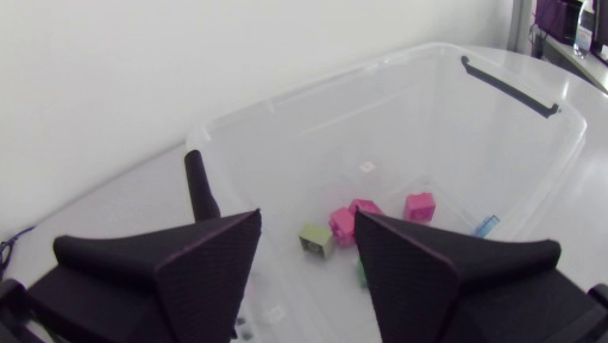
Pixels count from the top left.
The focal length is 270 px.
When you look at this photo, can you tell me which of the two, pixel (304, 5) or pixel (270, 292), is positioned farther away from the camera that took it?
Pixel (304, 5).
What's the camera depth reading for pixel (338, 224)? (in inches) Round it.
Approx. 11 in.
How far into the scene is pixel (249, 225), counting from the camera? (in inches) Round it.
Approx. 4 in.
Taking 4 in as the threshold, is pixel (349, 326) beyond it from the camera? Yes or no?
Yes.
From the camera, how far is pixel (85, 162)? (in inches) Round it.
Approx. 16 in.
